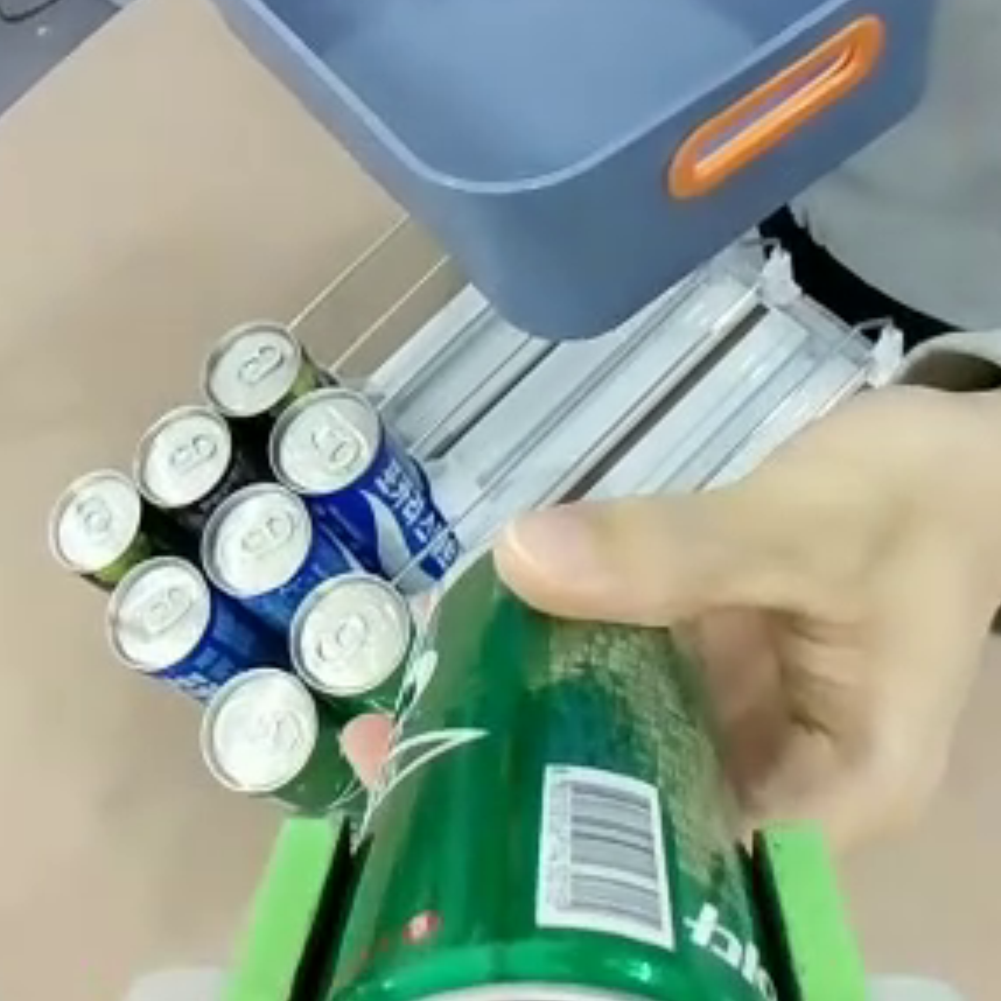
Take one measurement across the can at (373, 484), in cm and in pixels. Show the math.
Physical span ≈ 4.7 cm
Endpoints: (332, 526), (406, 452)
Apparent span = sqrt((406 - 332)^2 + (526 - 452)^2) = 105 px
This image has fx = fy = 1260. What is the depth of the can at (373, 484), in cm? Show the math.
Distance = focal length * physical span / apparent span = 1260 * 4.7 / 105 = 56.4 cm
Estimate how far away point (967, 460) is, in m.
0.24
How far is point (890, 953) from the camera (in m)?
0.54
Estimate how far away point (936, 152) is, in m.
0.56
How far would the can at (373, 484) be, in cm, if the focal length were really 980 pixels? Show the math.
Distance = focal length * physical span / apparent span = 980 * 4.7 / 105 = 43.9 cm
